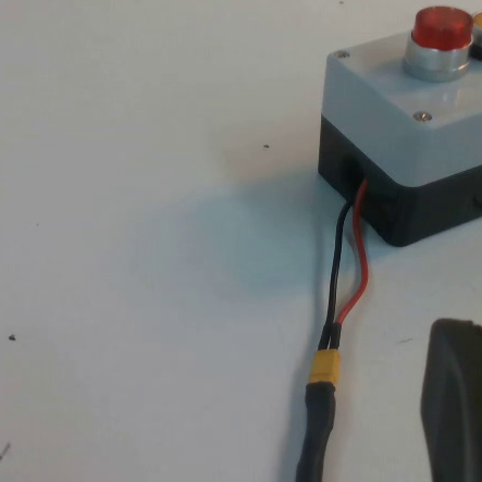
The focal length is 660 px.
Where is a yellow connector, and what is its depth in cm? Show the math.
Position in the image: (325, 361)
Edges: (312, 365), (339, 368)
Size in the image = sqrt((339 - 312)^2 + (368 - 365)^2) = 27 px
Real size: about 1.0 cm
Depth = focal length * real size / size in the image = 660 * 1.0 / 27 = 24.4 cm
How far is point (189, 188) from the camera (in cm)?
34.4
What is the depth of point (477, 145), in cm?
27.8
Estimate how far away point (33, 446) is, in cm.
24.0
